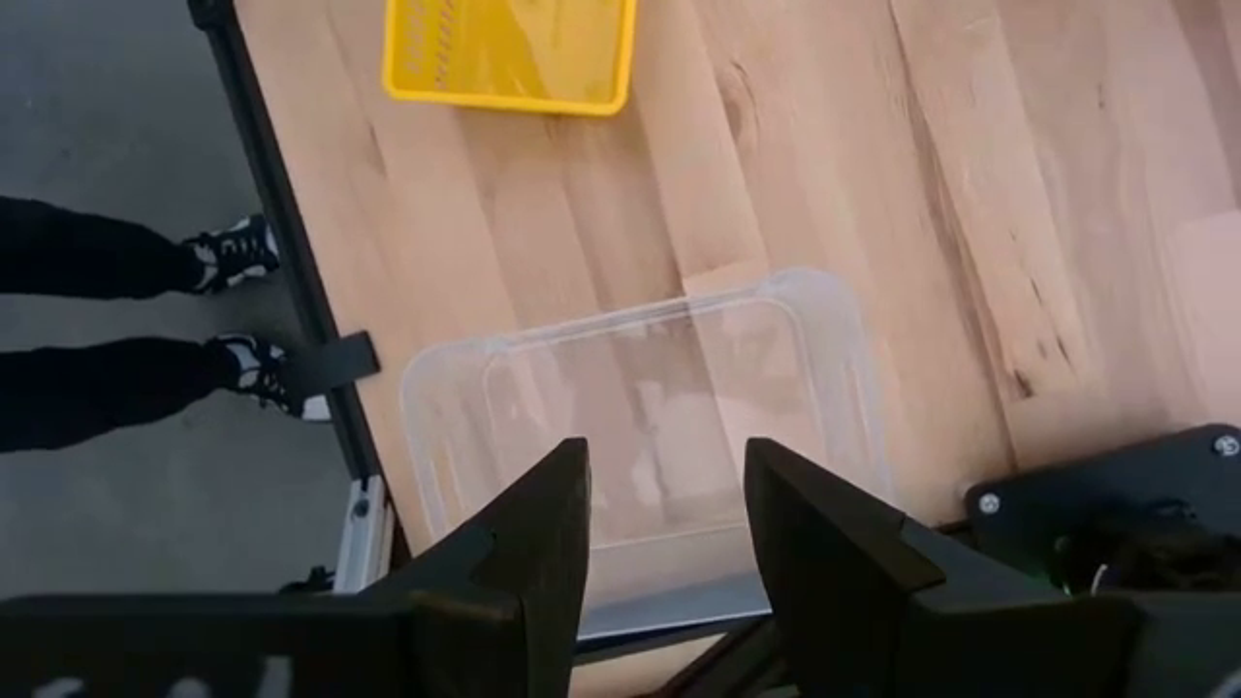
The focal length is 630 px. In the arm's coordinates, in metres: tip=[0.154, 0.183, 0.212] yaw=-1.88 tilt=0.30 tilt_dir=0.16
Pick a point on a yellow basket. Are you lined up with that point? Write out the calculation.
Yellow basket: at (497, 55)
Spot straight below the gripper: (697, 348)
Gap right in the image ≈ -0.108 m
Gap up in the image ≈ 0.157 m
Image right, in the arm's axes = (cos(yaw), sin(yaw)) = (cos(-1.88), sin(-1.88)) = (-0.304, -0.953)
Image up, in the arm's axes = (-sin(yaw), cos(yaw)) = (0.953, -0.304)
Move = gap right * image right + gap up * image up = -0.108 * (-0.304, -0.953) + 0.157 * (0.953, -0.304) = (0.182, 0.055) m
New position = tip + move = (0.154, 0.183) + (0.182, 0.055) = (0.336, 0.238) m
Length of the move = sqrt(0.182^2 + 0.055^2) = 0.190 m
Lined up (within 0.02 m)? 0.190 >= 0.02, so no
